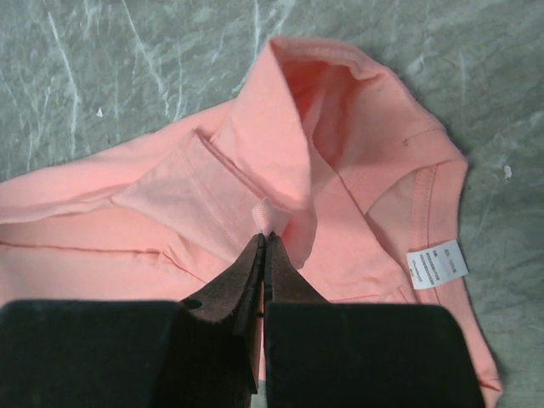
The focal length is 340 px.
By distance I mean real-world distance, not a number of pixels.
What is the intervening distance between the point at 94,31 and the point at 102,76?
43 mm

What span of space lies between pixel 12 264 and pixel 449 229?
1.893 feet

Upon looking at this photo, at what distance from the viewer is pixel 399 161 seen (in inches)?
8.26

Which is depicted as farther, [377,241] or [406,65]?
[377,241]

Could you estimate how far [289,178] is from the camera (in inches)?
7.43

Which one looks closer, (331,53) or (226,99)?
(331,53)

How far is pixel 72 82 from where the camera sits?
0.361 metres

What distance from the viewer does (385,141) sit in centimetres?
21.5

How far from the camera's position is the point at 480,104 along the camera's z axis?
193mm

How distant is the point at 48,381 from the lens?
3.0 cm

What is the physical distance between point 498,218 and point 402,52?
0.117m

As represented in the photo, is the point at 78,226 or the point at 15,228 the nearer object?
the point at 78,226

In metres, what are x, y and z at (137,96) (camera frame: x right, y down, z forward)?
(-0.136, -0.102, 0.319)

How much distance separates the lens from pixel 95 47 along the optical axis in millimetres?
334

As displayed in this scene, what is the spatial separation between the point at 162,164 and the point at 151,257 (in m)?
0.118

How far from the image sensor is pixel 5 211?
43.7 cm

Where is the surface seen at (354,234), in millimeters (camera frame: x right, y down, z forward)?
(54, 23, 239)

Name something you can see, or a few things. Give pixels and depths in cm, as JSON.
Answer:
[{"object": "collar", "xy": [265, 231], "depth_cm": 15.0}]
